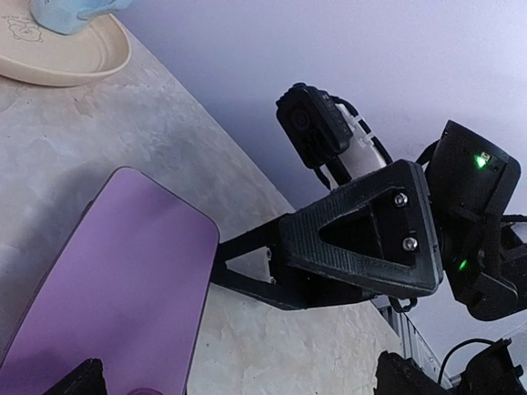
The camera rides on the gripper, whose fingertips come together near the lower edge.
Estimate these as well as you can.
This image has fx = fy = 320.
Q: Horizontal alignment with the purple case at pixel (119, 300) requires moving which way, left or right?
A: left
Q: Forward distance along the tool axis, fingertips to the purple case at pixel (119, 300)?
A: 3.4 centimetres
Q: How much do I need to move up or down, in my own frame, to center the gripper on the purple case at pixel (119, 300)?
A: 0.3 centimetres up
